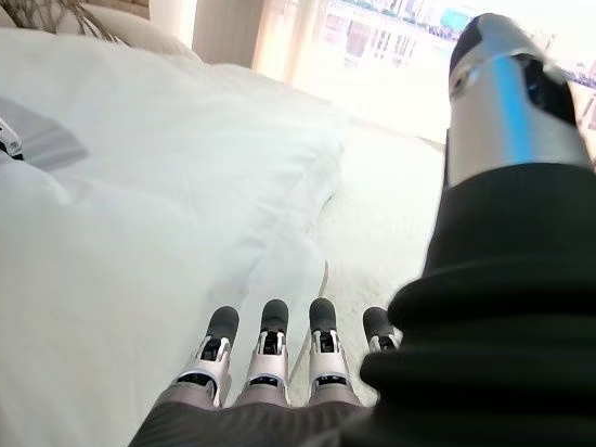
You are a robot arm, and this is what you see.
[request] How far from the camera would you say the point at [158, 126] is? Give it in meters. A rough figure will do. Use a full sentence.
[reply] The camera sees the point at [158, 126] at a depth of 0.35 m.
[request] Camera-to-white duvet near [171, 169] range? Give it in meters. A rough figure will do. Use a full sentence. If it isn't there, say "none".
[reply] The z-distance from the camera to the white duvet near [171, 169] is 0.29 m.
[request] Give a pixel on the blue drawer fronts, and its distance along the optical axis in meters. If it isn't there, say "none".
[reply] none
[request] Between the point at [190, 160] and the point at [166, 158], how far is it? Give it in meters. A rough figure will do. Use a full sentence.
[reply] The actual distance between the point at [166, 158] and the point at [190, 160] is close to 0.02 m.
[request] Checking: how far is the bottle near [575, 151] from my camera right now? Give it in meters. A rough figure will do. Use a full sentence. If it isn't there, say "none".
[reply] none
